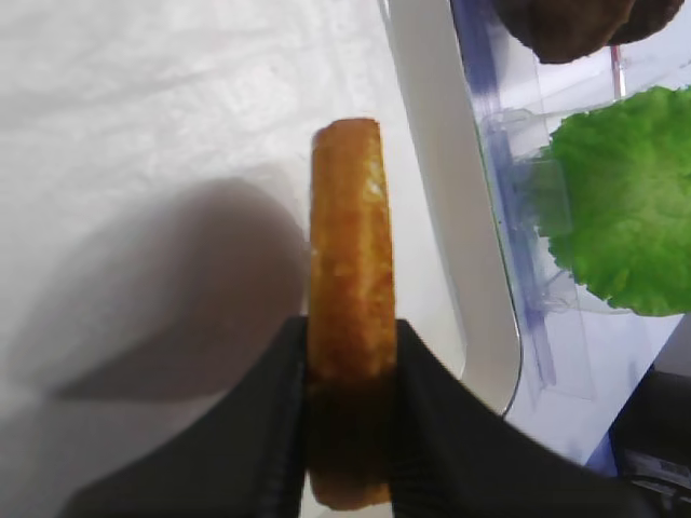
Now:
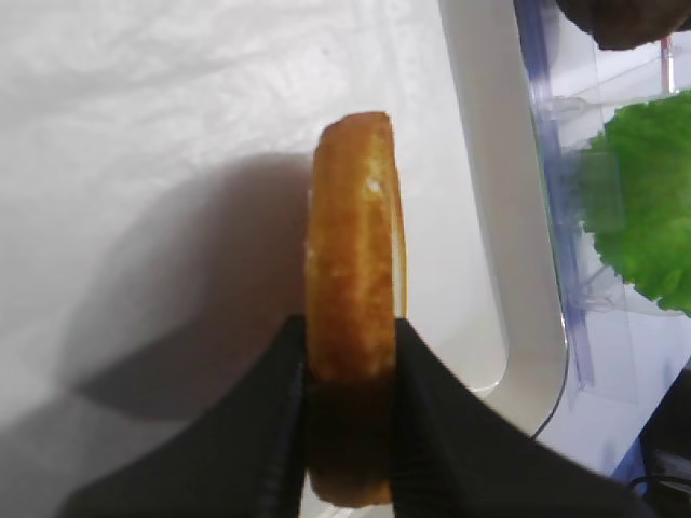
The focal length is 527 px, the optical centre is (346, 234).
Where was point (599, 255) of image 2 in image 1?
[554, 258]
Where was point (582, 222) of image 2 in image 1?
[537, 227]
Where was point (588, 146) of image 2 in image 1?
[540, 154]
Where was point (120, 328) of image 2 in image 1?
[77, 331]
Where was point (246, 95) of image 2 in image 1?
[198, 111]
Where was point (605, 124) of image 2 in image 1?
[551, 134]
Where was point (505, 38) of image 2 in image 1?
[448, 55]
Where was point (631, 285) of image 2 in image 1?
[584, 286]
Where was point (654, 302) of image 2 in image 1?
[605, 301]
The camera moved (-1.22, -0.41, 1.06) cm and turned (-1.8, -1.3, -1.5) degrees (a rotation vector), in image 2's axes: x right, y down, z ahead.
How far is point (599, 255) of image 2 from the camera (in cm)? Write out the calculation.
Same point in image 1: (554, 258)
Lens distortion: small
With the camera's turn undone = (554, 258) rotated by (1.8, 1.3, 1.5) degrees = (567, 247)
Shift in x = 567 - 599 = -32 px
Pixels from centre = 567 - 346 = 221 px
Depth = (focal length * move right - pixels from centre * move ahead) / shift = (527 * (-1.22) - 221 * 1.06) / (-32) = (-642.94 - 234.26) / (-32) = -877.2 / (-32) = 27.4 cm
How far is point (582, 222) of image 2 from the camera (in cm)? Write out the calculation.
Same point in image 1: (537, 227)
Lens distortion: small
With the camera's turn undone = (537, 227) rotated by (1.8, 1.3, 1.5) degrees = (551, 216)
Shift in x = 551 - 582 = -31 px
Pixels from centre = 551 - 346 = 205 px
Depth = (focal length * move right - pixels from centre * move ahead) / shift = (527 * (-1.22) - 205 * 1.06) / (-31) = (-642.94 - 217.3) / (-31) = -860.24 / (-31) = 27.7 cm
